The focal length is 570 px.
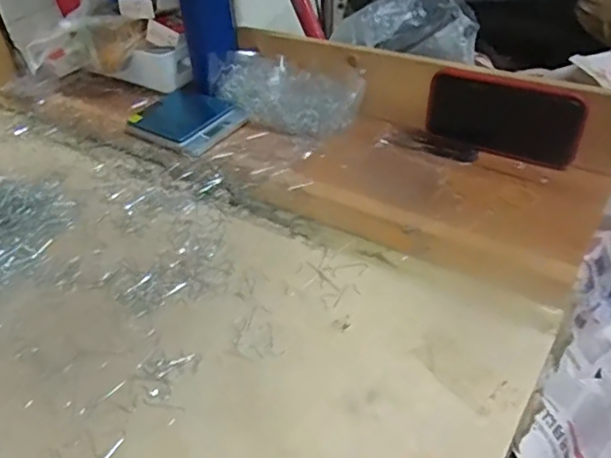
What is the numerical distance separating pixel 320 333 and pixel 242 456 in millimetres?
117

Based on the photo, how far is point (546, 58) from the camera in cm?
220.0

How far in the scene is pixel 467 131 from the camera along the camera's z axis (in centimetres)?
62.9

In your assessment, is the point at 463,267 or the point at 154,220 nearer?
the point at 463,267

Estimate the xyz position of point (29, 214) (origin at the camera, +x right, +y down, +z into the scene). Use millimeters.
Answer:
(-287, -15, 578)

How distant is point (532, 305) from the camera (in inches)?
18.78

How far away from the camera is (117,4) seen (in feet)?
2.509

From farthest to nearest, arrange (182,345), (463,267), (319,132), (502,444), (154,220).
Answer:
(319,132) → (154,220) → (463,267) → (182,345) → (502,444)

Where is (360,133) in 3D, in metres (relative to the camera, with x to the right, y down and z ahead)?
(0.063, -0.110, 0.670)

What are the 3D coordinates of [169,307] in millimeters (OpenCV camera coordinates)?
(-116, 67, 481)

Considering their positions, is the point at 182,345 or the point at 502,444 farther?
the point at 182,345

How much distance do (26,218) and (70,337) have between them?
180 millimetres

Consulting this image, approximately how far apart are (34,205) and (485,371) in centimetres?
46.3

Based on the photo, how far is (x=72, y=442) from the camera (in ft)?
1.284

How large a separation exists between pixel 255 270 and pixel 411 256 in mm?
141

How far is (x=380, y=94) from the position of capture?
67.2 centimetres

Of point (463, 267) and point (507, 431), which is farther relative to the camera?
point (463, 267)

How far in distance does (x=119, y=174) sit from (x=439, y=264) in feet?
1.195

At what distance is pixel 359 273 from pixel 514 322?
0.129 meters

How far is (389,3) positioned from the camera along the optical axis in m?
0.745

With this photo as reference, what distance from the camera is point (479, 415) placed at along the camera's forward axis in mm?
397

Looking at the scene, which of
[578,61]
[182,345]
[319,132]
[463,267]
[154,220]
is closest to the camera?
[182,345]

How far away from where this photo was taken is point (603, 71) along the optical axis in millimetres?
991
